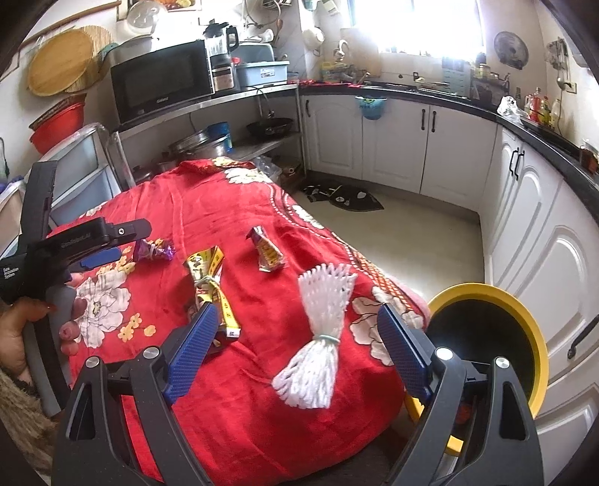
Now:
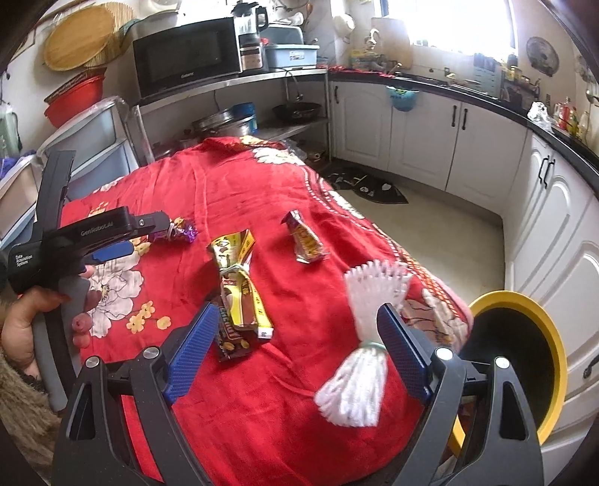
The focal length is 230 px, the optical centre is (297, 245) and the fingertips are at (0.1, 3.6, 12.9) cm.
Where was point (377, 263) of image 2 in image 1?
[323, 267]
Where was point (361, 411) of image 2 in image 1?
[311, 393]
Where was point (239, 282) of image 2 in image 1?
[210, 291]
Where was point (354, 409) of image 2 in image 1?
[302, 390]
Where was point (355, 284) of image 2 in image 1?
[306, 287]
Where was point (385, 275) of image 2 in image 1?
[331, 277]
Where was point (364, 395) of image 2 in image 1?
[314, 379]
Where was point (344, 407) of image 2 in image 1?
[294, 388]
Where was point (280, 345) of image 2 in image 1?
[247, 342]
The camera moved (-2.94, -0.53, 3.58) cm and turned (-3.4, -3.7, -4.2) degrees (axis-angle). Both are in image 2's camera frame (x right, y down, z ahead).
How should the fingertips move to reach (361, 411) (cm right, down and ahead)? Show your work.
Same point in image 1: (311, 393)
Lens distortion: too large to triangulate
Depth by eye ≈ 11.7 cm
Right of the camera ≈ 4.2 cm
Down from the camera ≈ 10.9 cm
Offset = (right, down, depth) − fingertips = (4.2, 10.9, 11.7) − (0.1, 3.6, 12.9) = (4.1, 7.3, -1.2) cm
Would the fingertips close on that exact spot? no
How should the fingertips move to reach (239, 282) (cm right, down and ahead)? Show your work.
Same point in image 1: (210, 291)
Lens distortion: too large to triangulate
Depth by eye ≈ 22.1 cm
Right of the camera ≈ -5.8 cm
Down from the camera ≈ 3.6 cm
Offset = (right, down, depth) − fingertips = (-5.8, 3.6, 22.1) − (0.1, 3.6, 12.9) = (-5.9, 0.0, 9.2) cm
Would the fingertips close on that exact spot? no
